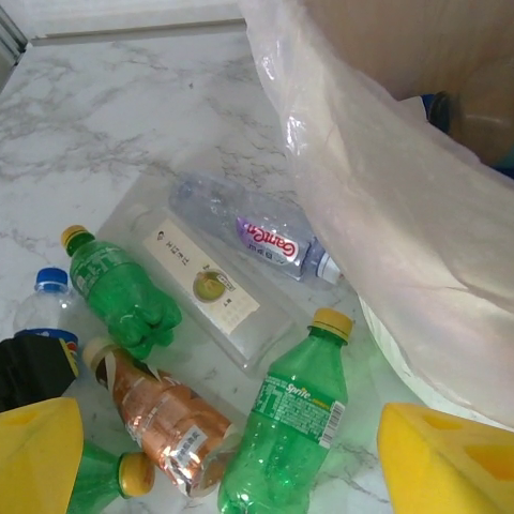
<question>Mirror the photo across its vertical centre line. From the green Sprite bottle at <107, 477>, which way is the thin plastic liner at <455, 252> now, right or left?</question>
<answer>Left.</answer>
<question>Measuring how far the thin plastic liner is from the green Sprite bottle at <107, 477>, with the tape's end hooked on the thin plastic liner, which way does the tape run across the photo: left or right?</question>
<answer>Left.</answer>
